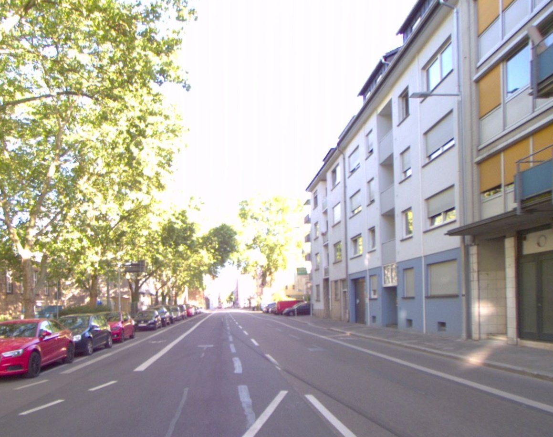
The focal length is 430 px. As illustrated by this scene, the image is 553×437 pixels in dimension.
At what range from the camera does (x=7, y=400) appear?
732 centimetres

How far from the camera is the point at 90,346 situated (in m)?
13.9

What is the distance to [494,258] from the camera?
1577 centimetres

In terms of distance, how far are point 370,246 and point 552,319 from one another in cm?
1472

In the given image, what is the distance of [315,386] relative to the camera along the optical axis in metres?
8.57

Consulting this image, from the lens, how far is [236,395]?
756 centimetres

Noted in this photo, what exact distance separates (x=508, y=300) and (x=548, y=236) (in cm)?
224

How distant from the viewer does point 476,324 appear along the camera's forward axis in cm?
1555

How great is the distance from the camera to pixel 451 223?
59.1 feet

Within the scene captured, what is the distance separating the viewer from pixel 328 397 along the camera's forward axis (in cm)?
750

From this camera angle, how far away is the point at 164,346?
16.9m

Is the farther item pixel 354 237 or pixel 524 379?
pixel 354 237

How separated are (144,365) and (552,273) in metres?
11.4

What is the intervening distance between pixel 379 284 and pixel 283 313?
28534 mm

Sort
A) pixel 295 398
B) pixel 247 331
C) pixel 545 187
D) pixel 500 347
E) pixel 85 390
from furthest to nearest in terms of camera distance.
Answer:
pixel 247 331 > pixel 500 347 > pixel 545 187 > pixel 85 390 > pixel 295 398

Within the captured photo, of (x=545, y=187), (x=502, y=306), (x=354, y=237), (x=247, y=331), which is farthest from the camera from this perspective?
(x=354, y=237)

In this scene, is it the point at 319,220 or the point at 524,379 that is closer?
the point at 524,379

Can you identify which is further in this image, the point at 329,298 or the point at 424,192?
the point at 329,298

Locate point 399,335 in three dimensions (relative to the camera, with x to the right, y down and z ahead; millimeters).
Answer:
(5380, 5327, 19791)

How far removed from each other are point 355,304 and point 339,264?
4.19 meters

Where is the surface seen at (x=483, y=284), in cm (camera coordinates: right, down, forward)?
(683, 235, 1559)

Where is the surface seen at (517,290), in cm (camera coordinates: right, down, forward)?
(695, 223, 1373)

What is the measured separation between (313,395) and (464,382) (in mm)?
3675
